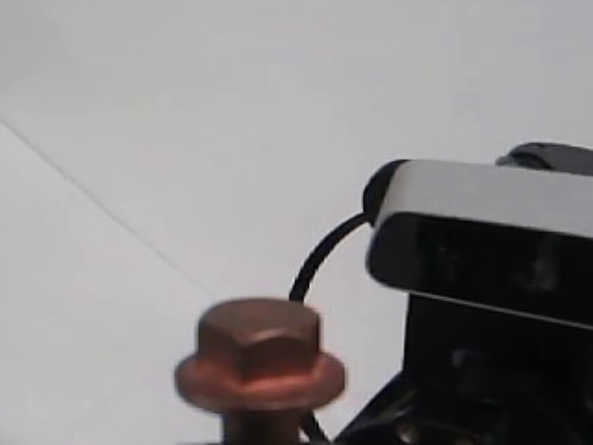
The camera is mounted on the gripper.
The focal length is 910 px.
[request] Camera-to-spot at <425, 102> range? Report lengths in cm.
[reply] ~70.4 centimetres.
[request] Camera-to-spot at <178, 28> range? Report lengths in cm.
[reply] ~74.8 centimetres.
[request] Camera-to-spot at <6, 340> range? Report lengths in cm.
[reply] ~54.3 centimetres.
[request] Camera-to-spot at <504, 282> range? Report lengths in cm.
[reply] ~18.8 centimetres.
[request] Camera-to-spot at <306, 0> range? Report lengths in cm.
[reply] ~71.6 centimetres.
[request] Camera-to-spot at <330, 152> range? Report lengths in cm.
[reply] ~72.9 centimetres.
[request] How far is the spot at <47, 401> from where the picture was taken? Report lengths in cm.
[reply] ~51.6 centimetres.
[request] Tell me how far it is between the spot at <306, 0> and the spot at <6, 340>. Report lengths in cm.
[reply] ~34.9 centimetres.
